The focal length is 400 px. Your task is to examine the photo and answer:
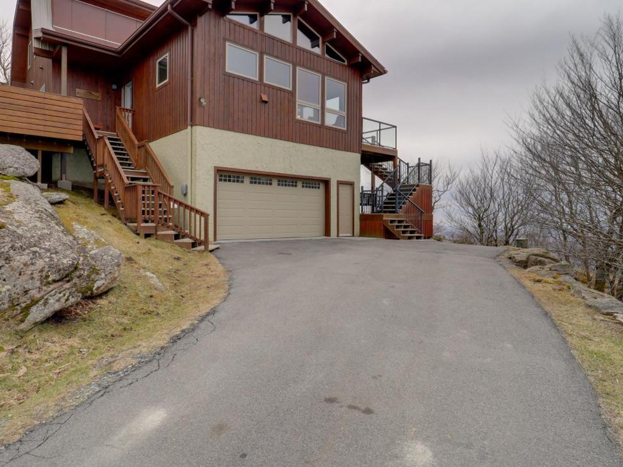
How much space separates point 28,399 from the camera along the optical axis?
10.3 ft

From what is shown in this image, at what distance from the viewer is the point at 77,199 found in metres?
9.60

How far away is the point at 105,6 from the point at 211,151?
9.23 meters

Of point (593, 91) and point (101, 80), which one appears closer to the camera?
point (593, 91)

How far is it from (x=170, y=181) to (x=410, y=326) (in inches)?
298

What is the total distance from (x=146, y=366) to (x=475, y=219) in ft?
75.3

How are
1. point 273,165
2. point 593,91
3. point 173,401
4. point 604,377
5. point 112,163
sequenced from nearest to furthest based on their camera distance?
point 173,401
point 604,377
point 593,91
point 112,163
point 273,165

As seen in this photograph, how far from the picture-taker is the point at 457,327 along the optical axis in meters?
4.93

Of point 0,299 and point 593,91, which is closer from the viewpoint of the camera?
point 0,299

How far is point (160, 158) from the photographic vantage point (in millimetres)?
11802

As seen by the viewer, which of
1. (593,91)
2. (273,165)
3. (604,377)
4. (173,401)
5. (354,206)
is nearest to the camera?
(173,401)

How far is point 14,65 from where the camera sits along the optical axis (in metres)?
16.9

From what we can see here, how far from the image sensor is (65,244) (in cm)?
495

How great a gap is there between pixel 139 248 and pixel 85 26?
11.5 metres

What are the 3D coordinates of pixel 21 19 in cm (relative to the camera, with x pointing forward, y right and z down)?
(1549, -1216, -895)

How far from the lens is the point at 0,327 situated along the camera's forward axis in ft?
13.0

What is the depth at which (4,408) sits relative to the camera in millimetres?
3021

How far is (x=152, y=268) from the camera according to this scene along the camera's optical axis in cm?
680

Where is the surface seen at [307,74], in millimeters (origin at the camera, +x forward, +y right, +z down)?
(13171, -171, -5320)

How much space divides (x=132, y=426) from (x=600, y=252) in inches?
363

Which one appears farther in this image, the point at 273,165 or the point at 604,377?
the point at 273,165

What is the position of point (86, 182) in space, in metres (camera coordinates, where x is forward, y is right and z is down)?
(12.54, -7.39, -1.68)

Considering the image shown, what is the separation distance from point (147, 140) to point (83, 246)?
23.8 ft
